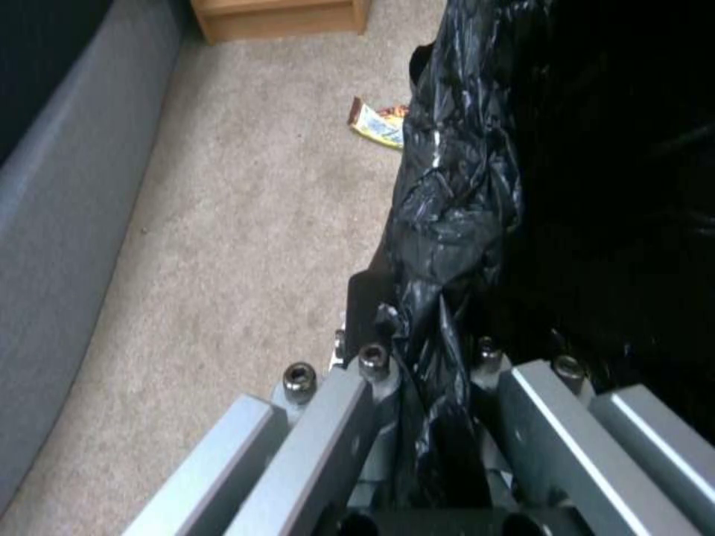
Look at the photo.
**Which would the camera see as farther away: the spot at (196, 230) or the spot at (317, 348)?
(A) the spot at (196, 230) (B) the spot at (317, 348)**
A

**How far from the camera would you say the spot at (254, 353) is?
(A) 51.8 cm (B) 89.0 cm**
A

**depth of the spot at (155, 366)
(A) 53.3 cm (B) 229.7 cm (C) 110.7 cm**
A

